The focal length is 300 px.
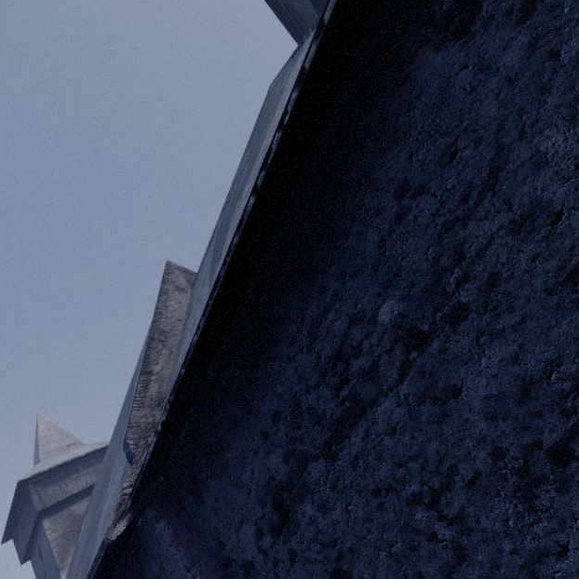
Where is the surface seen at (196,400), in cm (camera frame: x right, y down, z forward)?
(-111, 133, 357)

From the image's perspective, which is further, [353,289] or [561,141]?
[353,289]

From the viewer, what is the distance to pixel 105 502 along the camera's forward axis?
19.5 ft

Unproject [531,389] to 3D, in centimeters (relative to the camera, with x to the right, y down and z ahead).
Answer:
(149, 62, 184)

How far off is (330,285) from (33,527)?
1855cm

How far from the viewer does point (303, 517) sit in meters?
2.79

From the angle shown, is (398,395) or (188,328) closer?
(398,395)

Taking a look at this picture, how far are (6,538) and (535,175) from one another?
2310 centimetres

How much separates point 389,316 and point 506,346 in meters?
0.75

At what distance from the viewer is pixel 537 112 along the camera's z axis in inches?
70.1

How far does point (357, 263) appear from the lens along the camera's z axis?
7.94 feet

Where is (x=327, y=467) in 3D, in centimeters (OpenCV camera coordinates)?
(33, 157, 264)

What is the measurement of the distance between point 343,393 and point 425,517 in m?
1.02

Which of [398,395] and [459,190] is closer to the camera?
[459,190]

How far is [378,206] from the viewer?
231 cm

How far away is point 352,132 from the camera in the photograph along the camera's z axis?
2410mm

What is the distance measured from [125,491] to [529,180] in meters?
5.12

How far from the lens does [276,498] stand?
296 centimetres

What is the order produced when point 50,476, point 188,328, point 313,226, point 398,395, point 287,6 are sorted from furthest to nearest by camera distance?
point 50,476 → point 287,6 → point 188,328 → point 313,226 → point 398,395

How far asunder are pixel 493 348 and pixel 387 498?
1.44 m

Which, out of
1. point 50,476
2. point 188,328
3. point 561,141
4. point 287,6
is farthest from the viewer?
point 50,476

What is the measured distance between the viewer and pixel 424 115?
2117 millimetres

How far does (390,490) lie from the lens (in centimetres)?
234
